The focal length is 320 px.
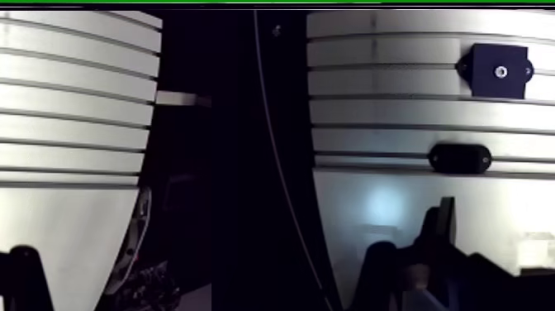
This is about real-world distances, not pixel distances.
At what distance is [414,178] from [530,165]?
0.545ft

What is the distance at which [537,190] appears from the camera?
0.965 feet

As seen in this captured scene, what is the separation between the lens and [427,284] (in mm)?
84

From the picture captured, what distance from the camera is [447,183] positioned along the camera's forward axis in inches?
14.05

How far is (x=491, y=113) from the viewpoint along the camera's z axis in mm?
314

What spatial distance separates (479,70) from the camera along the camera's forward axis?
0.300 m

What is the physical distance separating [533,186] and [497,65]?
16.3 centimetres

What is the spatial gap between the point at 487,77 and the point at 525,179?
0.141m

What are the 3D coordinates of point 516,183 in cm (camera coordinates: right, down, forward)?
(32.0, 3.1, 30.9)

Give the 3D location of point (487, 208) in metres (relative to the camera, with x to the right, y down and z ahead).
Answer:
(0.286, 0.063, 0.331)

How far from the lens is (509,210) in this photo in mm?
316

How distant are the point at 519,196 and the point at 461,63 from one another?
18.7 cm

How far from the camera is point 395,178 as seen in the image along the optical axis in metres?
0.394

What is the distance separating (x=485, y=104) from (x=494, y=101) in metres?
0.015

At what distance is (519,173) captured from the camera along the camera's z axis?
1.006ft

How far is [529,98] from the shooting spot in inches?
11.07

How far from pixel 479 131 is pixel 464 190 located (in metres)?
0.078

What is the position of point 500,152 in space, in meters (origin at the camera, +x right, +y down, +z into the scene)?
(0.295, -0.008, 0.317)
